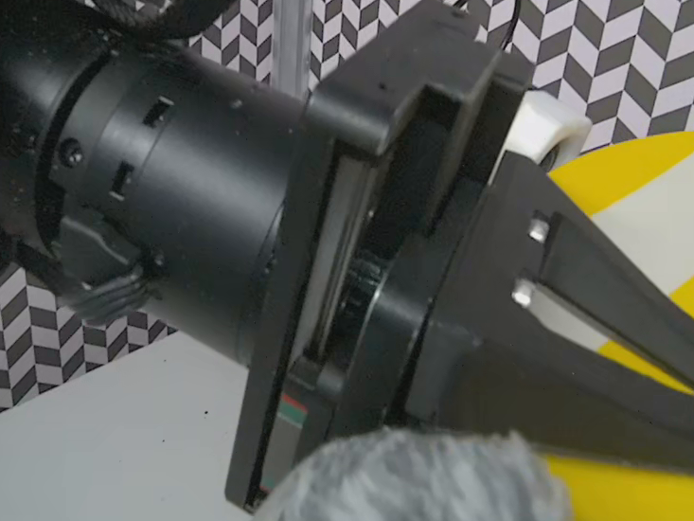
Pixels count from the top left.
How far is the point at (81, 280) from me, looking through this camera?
About 120 millimetres
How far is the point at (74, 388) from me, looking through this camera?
About 583 millimetres
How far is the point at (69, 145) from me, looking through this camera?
About 115 millimetres
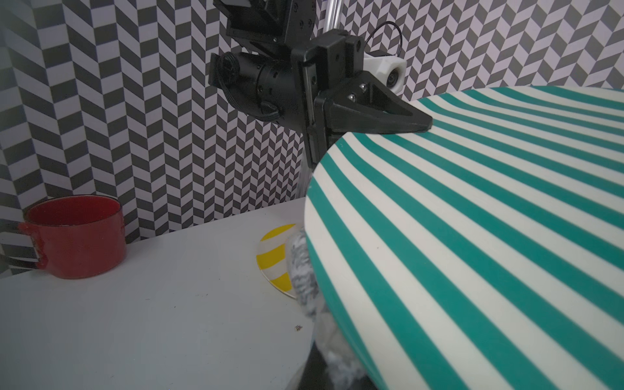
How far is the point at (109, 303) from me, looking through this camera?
About 300 millimetres
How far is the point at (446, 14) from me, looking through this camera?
About 476 millimetres
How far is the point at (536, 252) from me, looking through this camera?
About 71 millimetres
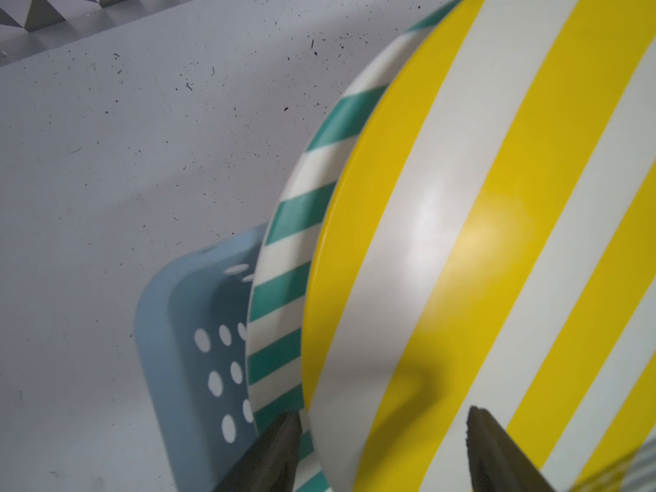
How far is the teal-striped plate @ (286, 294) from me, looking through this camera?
About 95 millimetres
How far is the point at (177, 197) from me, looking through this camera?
About 196 millimetres
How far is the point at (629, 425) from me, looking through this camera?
About 114 millimetres
